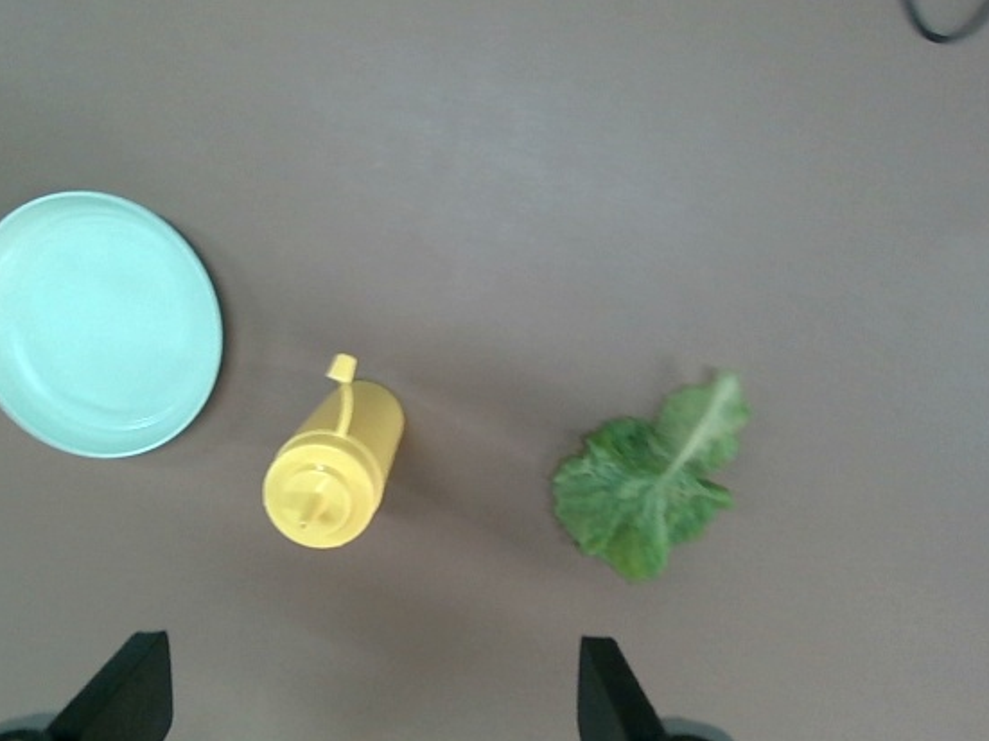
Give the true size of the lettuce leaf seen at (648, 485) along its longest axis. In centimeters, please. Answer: 16.4 centimeters
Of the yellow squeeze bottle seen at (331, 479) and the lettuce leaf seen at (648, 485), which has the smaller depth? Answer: The yellow squeeze bottle
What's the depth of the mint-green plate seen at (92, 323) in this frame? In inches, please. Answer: 20.9 inches
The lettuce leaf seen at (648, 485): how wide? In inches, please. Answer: 4.2 inches
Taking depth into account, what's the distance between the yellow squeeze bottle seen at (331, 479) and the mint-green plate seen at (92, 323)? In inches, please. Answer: 11.2 inches
